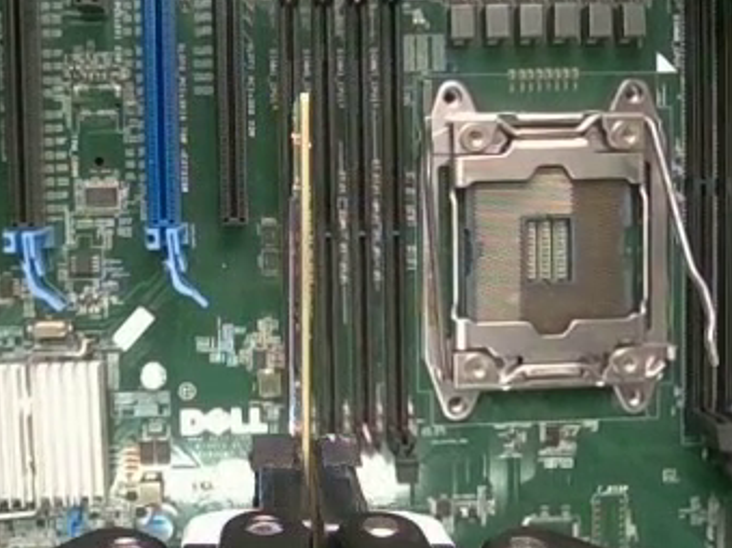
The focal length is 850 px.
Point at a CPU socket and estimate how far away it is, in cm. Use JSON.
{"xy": [540, 203], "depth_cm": 25.7}
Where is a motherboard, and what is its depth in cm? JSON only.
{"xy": [378, 104], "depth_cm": 25.6}
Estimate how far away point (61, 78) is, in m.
0.255
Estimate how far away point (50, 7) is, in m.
0.254
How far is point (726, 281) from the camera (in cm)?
25.7
